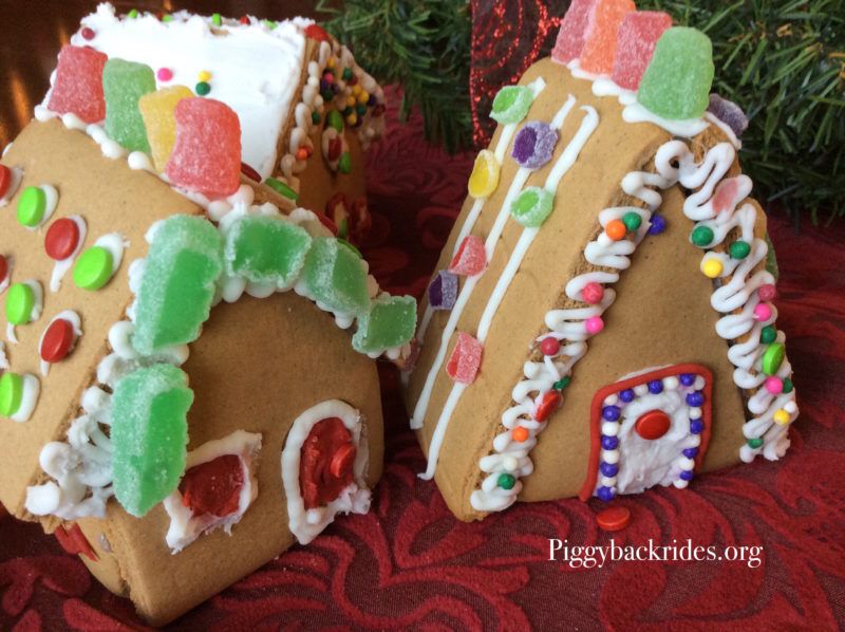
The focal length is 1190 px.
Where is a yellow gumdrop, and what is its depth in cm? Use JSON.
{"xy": [162, 121], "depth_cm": 22.8}
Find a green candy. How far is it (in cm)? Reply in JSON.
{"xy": [149, 435], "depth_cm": 22.0}
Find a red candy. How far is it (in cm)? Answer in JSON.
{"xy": [206, 148], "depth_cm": 22.2}
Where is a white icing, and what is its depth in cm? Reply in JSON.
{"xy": [290, 471], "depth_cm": 25.7}
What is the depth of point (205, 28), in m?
0.340
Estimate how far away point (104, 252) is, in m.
0.225
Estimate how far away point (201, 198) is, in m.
0.227
